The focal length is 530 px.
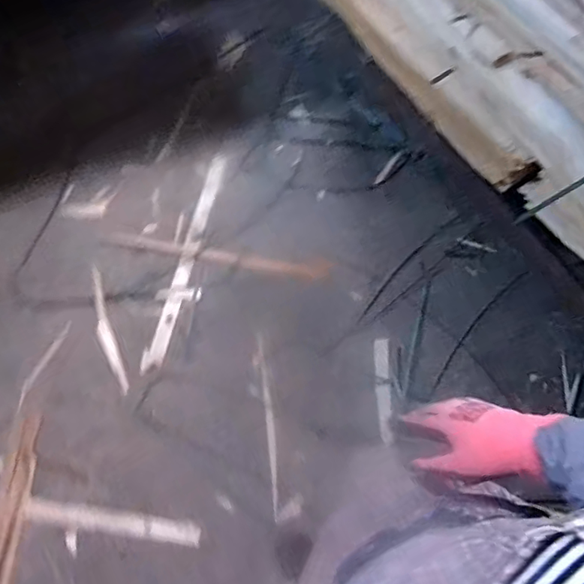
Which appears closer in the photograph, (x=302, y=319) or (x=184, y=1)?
(x=302, y=319)

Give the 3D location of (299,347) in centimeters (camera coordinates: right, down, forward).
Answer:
(2.1, 14.3, 136.2)

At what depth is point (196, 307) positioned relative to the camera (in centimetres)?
137.3

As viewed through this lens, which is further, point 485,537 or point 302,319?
point 302,319

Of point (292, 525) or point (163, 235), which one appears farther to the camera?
point (163, 235)

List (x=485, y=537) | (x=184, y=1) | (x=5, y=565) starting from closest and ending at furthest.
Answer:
1. (x=485, y=537)
2. (x=5, y=565)
3. (x=184, y=1)

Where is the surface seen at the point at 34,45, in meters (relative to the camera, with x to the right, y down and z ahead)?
(-0.754, -0.724, 1.532)

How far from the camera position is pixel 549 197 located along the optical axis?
3.253ft

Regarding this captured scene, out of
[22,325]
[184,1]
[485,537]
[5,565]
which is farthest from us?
[184,1]

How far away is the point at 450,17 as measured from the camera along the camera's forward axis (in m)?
0.92

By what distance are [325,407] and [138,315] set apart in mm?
531

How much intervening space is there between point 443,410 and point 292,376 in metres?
0.85

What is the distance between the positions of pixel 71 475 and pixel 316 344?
0.66m

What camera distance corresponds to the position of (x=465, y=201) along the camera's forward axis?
1.43 m

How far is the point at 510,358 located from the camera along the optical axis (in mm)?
1340

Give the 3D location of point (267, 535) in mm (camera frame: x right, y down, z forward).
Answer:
(-55, 552, 1218)

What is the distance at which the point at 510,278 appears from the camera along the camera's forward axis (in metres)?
1.36

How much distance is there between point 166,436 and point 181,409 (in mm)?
71

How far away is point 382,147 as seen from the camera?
148.4 cm

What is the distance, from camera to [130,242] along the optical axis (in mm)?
1425

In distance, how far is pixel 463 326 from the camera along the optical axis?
136.0 centimetres

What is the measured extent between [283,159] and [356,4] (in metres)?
0.46

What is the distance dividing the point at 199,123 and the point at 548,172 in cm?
95.5
